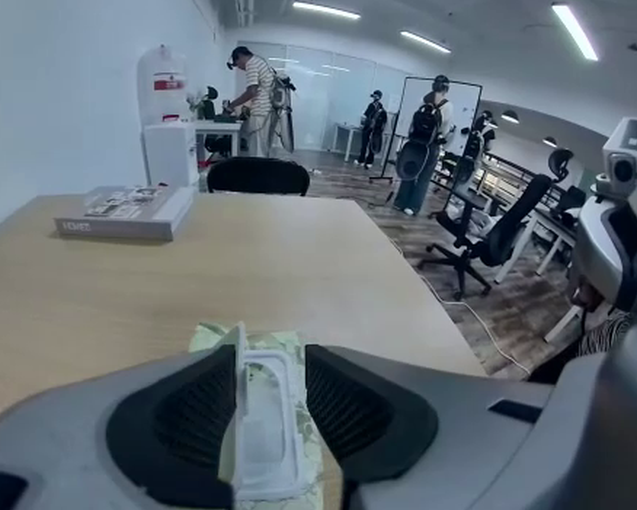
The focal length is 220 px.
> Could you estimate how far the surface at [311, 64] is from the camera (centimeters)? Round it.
364 centimeters
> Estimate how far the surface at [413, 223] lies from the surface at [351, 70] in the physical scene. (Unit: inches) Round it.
148 inches
